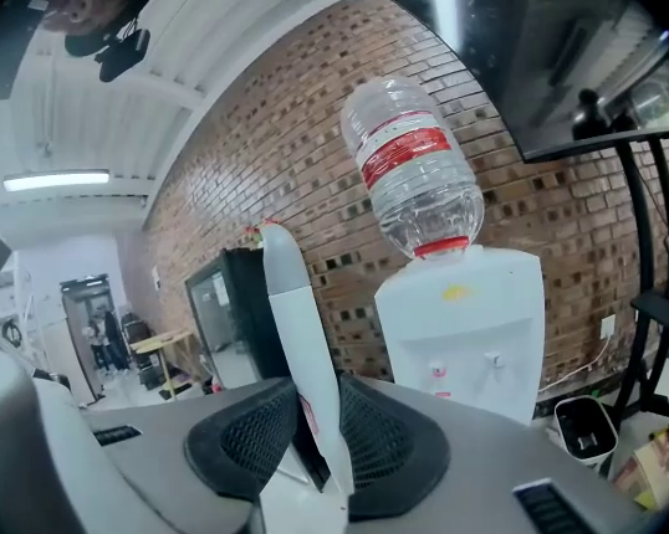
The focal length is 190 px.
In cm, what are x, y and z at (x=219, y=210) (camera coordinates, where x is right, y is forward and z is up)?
(-80.2, 116.3, 40.9)

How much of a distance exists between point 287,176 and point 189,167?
123.4 cm

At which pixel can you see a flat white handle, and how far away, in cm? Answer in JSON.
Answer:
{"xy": [296, 333], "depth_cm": 8.8}

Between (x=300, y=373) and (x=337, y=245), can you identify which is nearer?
(x=300, y=373)

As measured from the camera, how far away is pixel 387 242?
735mm

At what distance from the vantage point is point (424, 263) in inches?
15.48

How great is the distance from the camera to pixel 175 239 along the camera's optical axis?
1.56m

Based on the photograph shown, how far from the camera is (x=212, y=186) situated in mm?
1181

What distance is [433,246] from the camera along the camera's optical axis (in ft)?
1.15

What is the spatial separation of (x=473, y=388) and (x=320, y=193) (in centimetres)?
85.7

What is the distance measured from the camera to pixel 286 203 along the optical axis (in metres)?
0.91

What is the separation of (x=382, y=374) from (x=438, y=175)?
2.754 feet

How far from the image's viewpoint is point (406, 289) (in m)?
0.33

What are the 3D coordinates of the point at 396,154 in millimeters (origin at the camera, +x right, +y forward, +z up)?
(125, 340, 224)

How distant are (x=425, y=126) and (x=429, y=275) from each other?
29.7 cm

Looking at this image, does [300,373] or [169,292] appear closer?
[300,373]

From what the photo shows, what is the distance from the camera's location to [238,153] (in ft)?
3.36

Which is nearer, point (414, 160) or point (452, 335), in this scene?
point (452, 335)
